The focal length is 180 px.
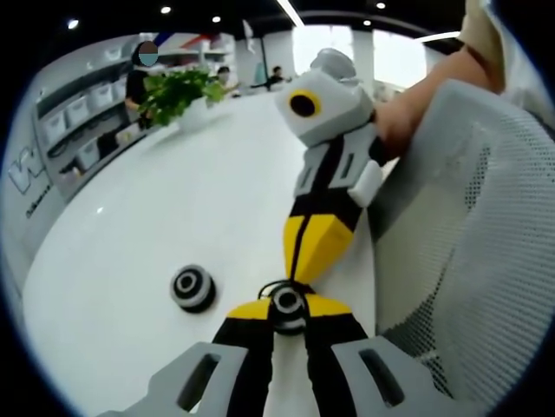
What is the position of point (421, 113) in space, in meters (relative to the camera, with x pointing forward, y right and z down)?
(0.148, 0.163, -0.118)

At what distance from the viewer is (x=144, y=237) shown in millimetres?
212

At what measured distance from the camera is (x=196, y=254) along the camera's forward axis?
0.610ft

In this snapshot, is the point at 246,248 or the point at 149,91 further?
the point at 149,91

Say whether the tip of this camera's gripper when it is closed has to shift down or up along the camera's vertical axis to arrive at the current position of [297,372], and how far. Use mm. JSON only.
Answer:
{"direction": "down", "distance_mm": 56}

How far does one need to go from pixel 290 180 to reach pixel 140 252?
243mm

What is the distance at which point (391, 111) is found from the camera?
5.93 inches

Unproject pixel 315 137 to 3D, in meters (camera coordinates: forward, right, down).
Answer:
(0.162, 0.030, -0.072)

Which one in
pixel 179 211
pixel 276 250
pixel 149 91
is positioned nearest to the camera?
pixel 276 250

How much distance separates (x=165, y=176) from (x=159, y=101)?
0.420 m

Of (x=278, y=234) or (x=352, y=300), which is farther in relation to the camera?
(x=278, y=234)

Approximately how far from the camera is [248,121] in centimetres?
59.7

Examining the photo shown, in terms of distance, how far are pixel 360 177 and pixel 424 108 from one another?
0.159m

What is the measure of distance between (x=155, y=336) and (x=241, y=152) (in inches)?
14.27

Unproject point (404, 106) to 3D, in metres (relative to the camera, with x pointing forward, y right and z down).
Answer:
(0.151, 0.138, -0.123)

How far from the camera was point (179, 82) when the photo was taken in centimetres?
46.9

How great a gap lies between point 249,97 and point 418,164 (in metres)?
1.495

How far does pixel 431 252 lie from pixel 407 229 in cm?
4.3

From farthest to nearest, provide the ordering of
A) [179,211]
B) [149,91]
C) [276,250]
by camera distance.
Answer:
[149,91] → [179,211] → [276,250]

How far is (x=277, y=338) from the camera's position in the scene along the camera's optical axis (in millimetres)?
118

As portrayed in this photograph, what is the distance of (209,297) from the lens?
5.43 inches

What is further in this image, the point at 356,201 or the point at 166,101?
the point at 166,101

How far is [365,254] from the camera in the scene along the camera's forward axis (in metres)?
0.166

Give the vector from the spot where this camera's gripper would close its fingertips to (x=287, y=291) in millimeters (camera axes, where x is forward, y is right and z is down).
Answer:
(11, -1, -2)

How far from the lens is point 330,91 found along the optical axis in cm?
11.6

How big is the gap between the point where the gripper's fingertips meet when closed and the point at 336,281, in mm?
55

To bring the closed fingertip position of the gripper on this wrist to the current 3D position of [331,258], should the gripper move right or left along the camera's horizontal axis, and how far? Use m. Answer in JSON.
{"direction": "right", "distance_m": 0.028}
